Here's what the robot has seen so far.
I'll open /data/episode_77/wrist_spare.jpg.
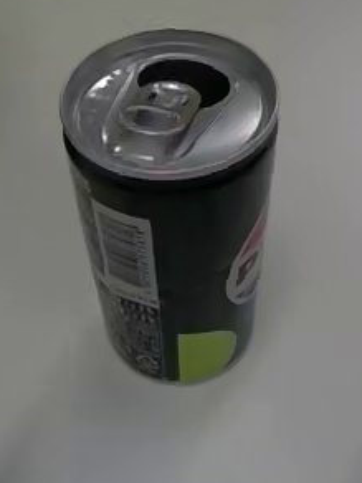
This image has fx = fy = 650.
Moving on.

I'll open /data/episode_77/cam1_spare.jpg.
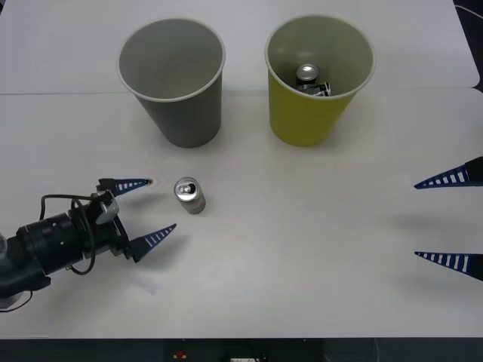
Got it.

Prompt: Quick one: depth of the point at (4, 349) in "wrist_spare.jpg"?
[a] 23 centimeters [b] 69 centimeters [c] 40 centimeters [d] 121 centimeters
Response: [a] 23 centimeters

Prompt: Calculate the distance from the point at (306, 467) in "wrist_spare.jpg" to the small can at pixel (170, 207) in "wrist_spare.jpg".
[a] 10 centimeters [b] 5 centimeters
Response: [a] 10 centimeters

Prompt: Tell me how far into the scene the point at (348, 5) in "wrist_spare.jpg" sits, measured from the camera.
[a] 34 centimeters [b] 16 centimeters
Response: [a] 34 centimeters

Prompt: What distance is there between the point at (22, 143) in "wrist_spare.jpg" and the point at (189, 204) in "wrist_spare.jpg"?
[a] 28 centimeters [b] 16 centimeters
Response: [b] 16 centimeters

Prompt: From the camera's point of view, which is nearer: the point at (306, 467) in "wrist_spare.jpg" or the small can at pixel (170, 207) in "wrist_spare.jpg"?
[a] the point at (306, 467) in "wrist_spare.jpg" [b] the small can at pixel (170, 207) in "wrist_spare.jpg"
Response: [b] the small can at pixel (170, 207) in "wrist_spare.jpg"

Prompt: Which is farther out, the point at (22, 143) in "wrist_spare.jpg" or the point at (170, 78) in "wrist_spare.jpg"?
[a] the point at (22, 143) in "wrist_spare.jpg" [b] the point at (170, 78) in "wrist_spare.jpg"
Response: [a] the point at (22, 143) in "wrist_spare.jpg"

